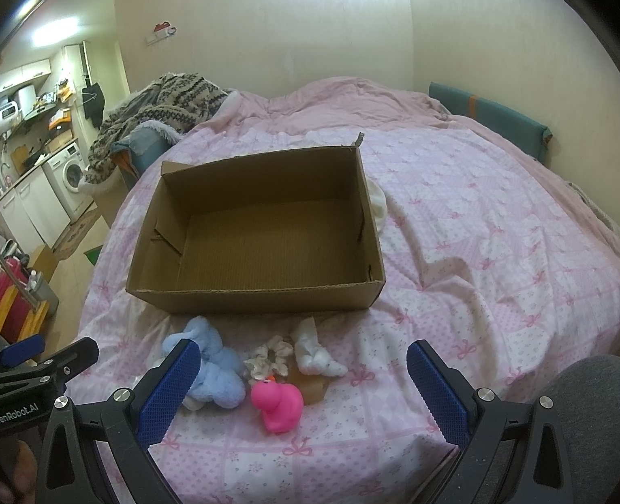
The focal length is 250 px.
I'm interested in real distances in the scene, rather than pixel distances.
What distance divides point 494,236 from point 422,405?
0.31 m

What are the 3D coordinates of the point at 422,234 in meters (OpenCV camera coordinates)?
(0.182, -0.031, 0.378)

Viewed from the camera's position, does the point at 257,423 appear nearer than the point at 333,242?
Yes

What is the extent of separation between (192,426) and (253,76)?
185.6 centimetres

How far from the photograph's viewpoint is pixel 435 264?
0.33 meters

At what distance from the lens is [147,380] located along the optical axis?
0.216 ft

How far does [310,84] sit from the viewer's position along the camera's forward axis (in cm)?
133.3

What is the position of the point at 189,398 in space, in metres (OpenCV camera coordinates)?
(-0.114, 0.135, 0.184)

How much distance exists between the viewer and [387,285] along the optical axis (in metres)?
0.32

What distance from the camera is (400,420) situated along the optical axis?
171 mm

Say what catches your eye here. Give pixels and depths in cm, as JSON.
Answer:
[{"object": "white cloth", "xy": [378, 205], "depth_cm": 41.0}, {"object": "pink duck", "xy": [279, 404], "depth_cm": 17.8}, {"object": "light blue plush", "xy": [216, 369], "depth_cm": 20.3}, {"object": "empty brown cardboard box", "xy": [267, 292], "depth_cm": 22.1}, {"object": "floral scrunchie", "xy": [269, 357], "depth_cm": 24.0}]

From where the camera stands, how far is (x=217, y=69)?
129.5cm

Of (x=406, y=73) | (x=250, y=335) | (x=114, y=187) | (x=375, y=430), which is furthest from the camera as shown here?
(x=406, y=73)

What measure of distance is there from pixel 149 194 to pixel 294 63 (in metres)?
1.48

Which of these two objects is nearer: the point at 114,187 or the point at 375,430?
the point at 375,430

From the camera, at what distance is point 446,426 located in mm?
60

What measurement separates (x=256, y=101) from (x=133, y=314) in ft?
4.83

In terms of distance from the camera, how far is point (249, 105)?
1158 millimetres
